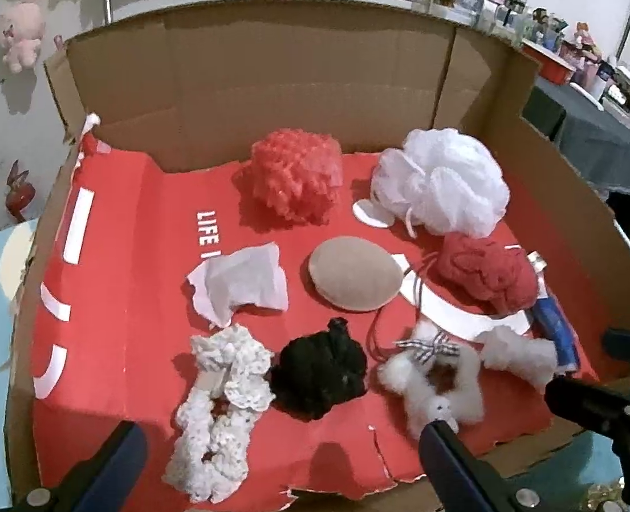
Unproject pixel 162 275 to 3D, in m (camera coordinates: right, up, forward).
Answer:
(-0.090, -0.009, 0.194)

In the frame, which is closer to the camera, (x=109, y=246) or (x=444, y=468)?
(x=444, y=468)

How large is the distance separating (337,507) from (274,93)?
25.7cm

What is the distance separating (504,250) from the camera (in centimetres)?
19.9

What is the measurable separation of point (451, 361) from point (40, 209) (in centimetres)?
139.6

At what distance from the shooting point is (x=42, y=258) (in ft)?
0.416

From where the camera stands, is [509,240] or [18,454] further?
[509,240]

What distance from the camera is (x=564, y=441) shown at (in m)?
0.116

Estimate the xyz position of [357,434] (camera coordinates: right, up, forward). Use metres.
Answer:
(0.021, -0.081, 0.146)

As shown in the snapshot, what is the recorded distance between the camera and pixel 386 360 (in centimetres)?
17.3

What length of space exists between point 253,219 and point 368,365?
0.402 feet

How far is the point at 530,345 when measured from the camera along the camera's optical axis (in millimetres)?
168

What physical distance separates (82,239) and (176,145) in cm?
11.0

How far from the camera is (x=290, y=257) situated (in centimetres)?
21.4

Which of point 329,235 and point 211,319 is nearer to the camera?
point 211,319

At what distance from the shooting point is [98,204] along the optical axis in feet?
0.617

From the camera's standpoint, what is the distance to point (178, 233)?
220mm

